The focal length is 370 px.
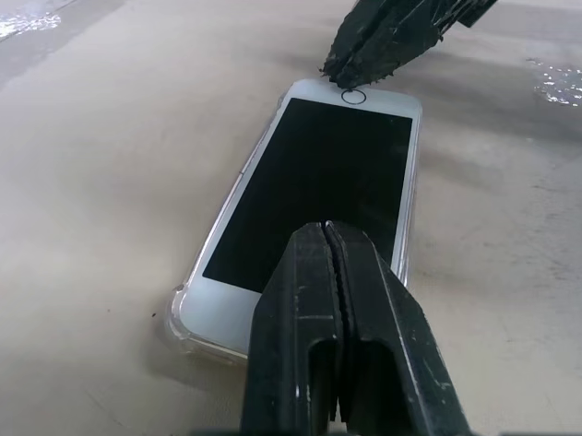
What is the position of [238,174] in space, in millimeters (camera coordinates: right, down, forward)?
(-19, -16, 131)

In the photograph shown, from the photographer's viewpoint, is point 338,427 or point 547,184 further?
point 547,184

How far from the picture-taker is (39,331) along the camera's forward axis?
9.7cm

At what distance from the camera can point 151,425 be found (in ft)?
0.272

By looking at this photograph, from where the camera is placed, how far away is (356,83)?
153 millimetres

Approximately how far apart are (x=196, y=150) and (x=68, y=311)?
0.236ft

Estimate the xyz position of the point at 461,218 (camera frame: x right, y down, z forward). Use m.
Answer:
(0.058, 0.000, 0.124)

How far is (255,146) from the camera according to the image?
0.141 m

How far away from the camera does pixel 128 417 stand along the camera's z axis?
8.4 centimetres

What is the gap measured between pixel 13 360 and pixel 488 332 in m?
0.125

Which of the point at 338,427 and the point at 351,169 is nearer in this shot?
the point at 338,427

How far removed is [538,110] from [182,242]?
0.540 feet

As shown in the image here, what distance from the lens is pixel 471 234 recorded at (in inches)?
4.72

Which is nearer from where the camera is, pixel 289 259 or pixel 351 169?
pixel 289 259

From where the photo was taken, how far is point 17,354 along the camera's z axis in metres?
0.093

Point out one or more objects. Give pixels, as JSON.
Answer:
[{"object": "white smartphone", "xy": [314, 182]}]

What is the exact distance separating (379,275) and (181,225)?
0.238ft

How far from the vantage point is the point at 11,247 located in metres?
0.114
